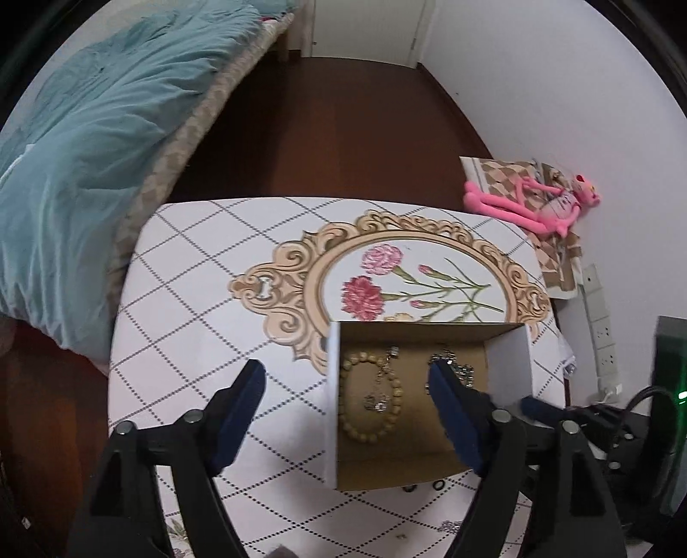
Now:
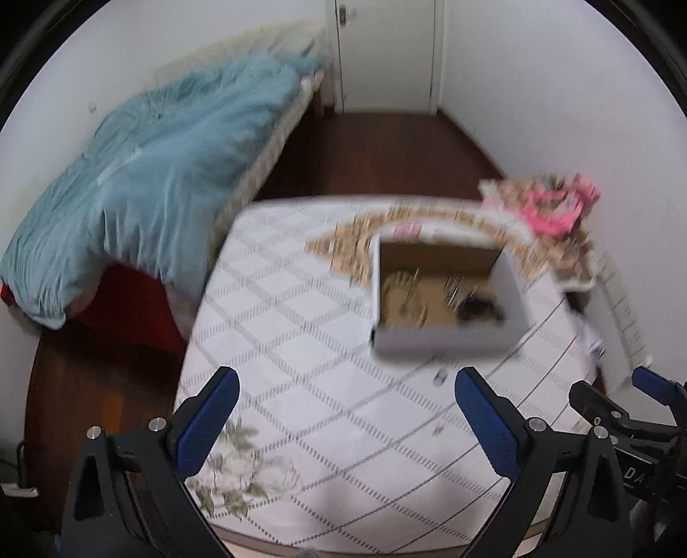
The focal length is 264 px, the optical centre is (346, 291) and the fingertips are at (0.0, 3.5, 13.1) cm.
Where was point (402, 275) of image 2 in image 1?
[371, 353]
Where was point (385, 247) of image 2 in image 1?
[347, 326]
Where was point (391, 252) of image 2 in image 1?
[356, 329]
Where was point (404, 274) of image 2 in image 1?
[373, 352]
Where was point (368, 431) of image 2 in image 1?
[323, 539]
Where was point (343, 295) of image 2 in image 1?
[285, 371]
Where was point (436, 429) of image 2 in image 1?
[400, 535]
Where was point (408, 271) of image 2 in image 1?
[379, 347]
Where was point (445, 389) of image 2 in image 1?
[413, 499]
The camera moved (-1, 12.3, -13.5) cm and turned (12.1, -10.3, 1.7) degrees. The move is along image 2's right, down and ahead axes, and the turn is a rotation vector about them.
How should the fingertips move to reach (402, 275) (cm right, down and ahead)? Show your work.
In image 1: (371, 353)
Lens distortion: small
Without the rotation = (371, 353) rotated by (-12.1, 10.3, -1.7) degrees = (427, 418)
Parallax in y = 418 − 275 = 143 px
Pixels from centre = 418 − 291 = 127 px
Depth = (focal length × move down − pixels from centre × move ahead) / parallax = (264 × 12.3 − 127 × (-13.5)) / 143 = (3247.2 − (-1714.5)) / 143 = 4961.7 / 143 = 34.7 cm
Right of the camera ≈ 7.6 cm
Down from the camera ≈ -2.2 cm
From the fingertips = (right, down, depth) − fingertips = (7.6, -2.2, 34.7) − (0.0, 3.5, 13.1) = (7.6, -5.7, 21.6) cm
Between the fingers? no
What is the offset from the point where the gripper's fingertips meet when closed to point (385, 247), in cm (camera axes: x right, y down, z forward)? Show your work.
In image 1: (347, 326)
Lens distortion: small
Without the rotation = (347, 326) rotated by (-12.1, 10.3, -1.7) degrees = (399, 386)
Parallax in y = 386 − 247 = 139 px
Pixels from centre = 386 − 291 = 95 px
Depth = (focal length × move down − pixels from centre × move ahead) / parallax = (264 × 12.3 − 95 × (-13.5)) / 139 = (3247.2 − (-1282.5)) / 139 = 4529.7 / 139 = 32.6 cm
Right of the camera ≈ 4.9 cm
Down from the camera ≈ -5.6 cm
From the fingertips = (right, down, depth) − fingertips = (4.9, -5.6, 32.6) − (0.0, 3.5, 13.1) = (4.9, -9.1, 19.5) cm
Between the fingers? no
